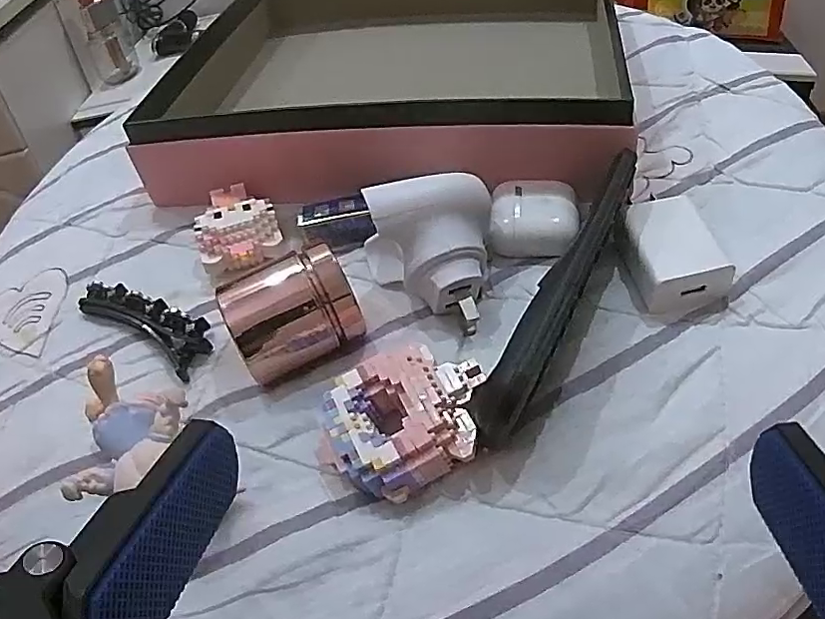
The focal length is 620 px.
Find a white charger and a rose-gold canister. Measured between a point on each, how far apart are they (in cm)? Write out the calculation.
White charger: pixel (676, 266), depth ≈ 25.3 cm
Rose-gold canister: pixel (288, 315), depth ≈ 23.1 cm
Difference in the image plane ≈ 15.9 cm
Depth difference = 25.3 − 23.1 = 2.2 cm
Straight-line distance = √(difference in the image plane² + depth difference²) = √(15.9² + 2.2²) = 16.1 cm
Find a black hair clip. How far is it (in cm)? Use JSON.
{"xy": [183, 337], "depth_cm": 25.4}
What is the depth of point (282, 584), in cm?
18.2
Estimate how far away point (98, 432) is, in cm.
20.4
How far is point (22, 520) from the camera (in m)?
0.193
